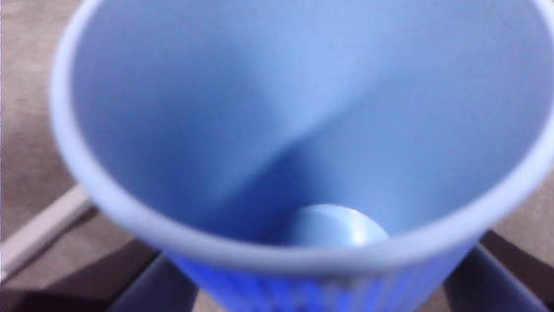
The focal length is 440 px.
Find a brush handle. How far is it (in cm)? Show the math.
Pixel: (39, 233)
Edges: (29, 221), (48, 243)
Apparent size = sqrt((48 - 29)^2 + (243 - 221)^2) = 29 px
Physical size: about 2.0 cm
Depth = focal length * physical size / apparent size = 440 * 2.0 / 29 = 30.3 cm
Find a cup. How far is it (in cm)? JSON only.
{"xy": [315, 88], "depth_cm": 12.1}
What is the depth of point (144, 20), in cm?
8.5
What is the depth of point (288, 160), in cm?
13.8
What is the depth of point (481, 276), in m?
0.091
